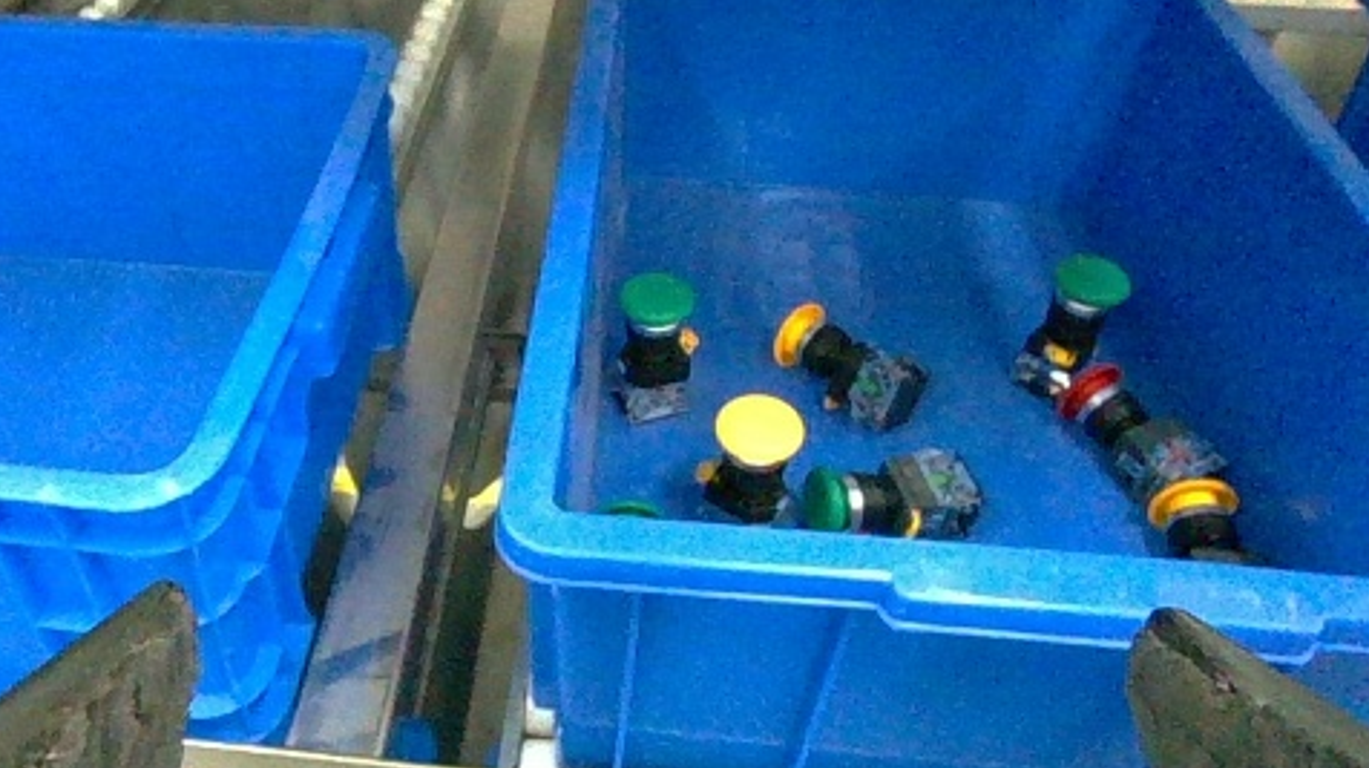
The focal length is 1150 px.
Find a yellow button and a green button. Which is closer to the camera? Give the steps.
Yellow button: at (760, 432), depth ≈ 53.2 cm
Green button: at (1091, 283), depth ≈ 59.5 cm
Comparison: 53.2 < 59.5
Answer: yellow button
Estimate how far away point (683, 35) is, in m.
0.735
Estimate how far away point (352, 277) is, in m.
0.507
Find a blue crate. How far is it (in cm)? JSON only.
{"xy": [1016, 153], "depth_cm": 74.8}
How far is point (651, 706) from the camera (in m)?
0.411
